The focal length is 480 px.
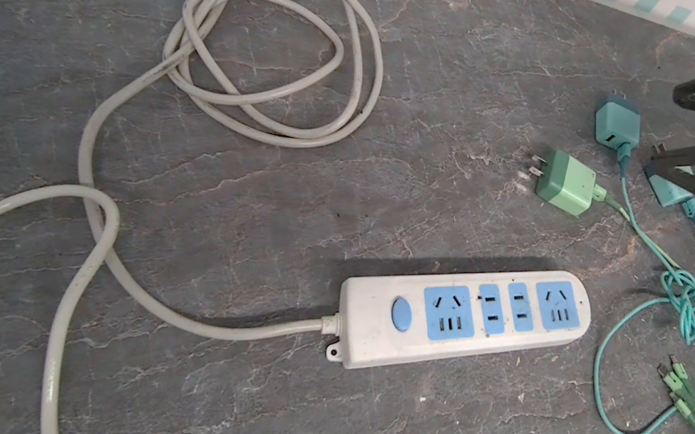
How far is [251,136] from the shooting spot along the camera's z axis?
0.377 metres

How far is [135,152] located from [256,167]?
0.072 meters

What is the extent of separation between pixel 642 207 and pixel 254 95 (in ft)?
1.210

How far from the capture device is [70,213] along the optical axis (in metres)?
0.345

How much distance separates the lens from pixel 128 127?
1.218 feet

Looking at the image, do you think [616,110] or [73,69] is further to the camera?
[616,110]

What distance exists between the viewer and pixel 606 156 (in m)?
0.440

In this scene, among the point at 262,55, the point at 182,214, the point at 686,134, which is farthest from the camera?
the point at 686,134

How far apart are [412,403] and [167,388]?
5.74 inches

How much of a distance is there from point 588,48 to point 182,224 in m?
0.438

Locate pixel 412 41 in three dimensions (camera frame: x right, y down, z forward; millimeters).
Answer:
(63, -154, 444)

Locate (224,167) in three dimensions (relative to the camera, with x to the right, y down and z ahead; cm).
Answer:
(-7.9, -3.3, 37.1)

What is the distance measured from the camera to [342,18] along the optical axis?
0.438m

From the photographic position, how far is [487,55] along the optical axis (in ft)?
1.500

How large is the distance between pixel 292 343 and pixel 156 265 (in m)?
0.094

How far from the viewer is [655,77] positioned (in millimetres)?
497

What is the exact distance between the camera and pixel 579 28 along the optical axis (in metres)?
0.499

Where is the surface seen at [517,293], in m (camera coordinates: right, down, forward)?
(0.127, 0.053, 0.339)

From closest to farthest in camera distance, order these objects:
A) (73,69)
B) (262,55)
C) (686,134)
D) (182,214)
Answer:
(182,214)
(73,69)
(262,55)
(686,134)

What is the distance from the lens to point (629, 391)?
35.4 cm

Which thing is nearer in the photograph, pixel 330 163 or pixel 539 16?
pixel 330 163

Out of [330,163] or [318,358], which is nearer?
[318,358]

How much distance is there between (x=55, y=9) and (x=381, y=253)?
0.893 feet
